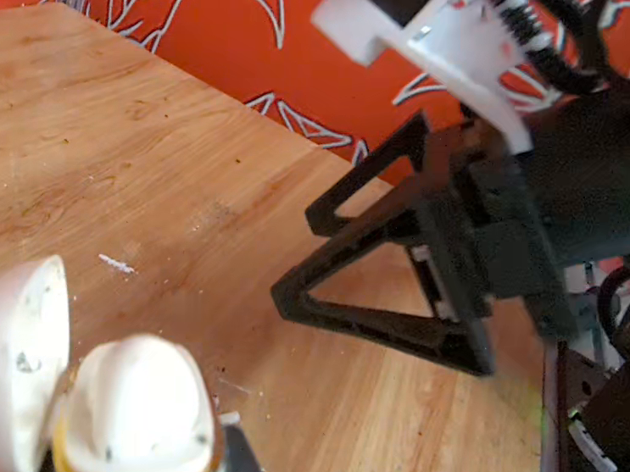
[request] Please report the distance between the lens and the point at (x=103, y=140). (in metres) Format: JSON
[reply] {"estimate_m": 0.534}
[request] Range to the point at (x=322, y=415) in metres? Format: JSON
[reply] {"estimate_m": 0.403}
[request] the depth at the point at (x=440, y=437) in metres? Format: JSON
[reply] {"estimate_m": 0.439}
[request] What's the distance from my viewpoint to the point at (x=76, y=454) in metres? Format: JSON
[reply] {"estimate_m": 0.068}
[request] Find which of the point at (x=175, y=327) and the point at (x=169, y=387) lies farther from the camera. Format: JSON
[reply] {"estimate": "point at (x=175, y=327)"}
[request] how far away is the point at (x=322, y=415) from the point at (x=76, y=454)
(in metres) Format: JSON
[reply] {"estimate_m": 0.344}
